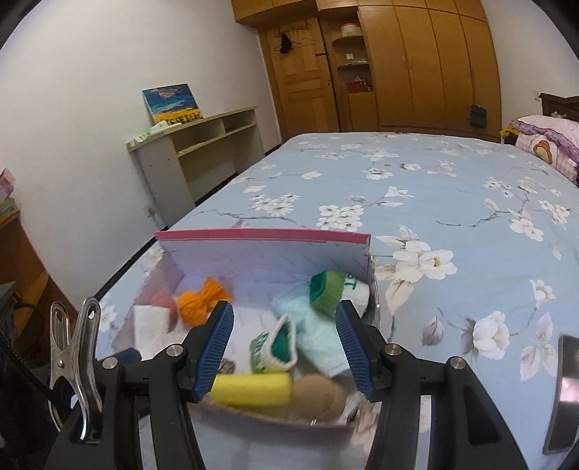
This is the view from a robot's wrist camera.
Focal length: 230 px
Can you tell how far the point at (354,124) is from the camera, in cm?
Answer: 252 cm
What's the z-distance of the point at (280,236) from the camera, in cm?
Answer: 24 cm
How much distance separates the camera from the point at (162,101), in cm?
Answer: 132 cm
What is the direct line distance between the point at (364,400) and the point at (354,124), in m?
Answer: 2.90 m
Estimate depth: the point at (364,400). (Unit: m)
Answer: 0.12 m
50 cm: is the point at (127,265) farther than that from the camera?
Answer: yes
